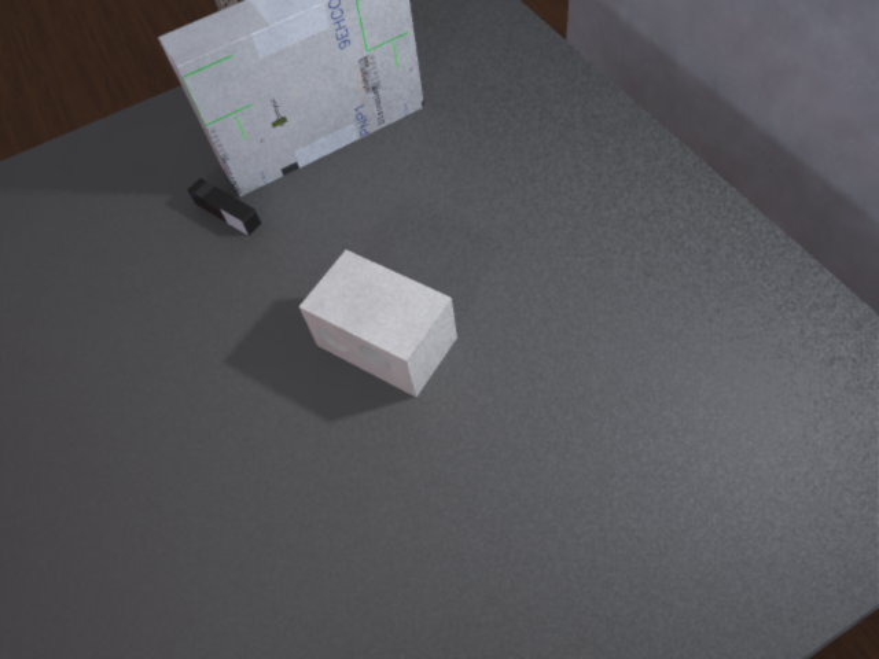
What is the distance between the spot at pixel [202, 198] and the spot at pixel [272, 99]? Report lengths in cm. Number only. 11.9
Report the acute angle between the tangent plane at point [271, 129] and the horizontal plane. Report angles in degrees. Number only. 90
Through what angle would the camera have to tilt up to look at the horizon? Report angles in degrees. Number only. 58
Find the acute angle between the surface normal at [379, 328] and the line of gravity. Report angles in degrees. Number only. 0
